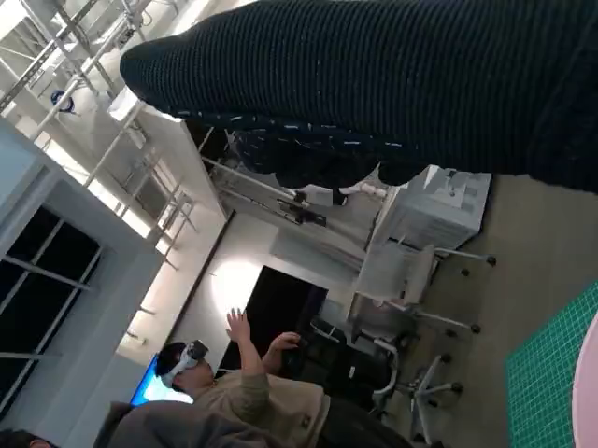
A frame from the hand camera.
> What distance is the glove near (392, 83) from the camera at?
7.1 cm.
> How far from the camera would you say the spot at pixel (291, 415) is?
124.1 cm.
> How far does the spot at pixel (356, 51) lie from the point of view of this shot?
7.3 cm.
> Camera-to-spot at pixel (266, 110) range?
8.3 cm.
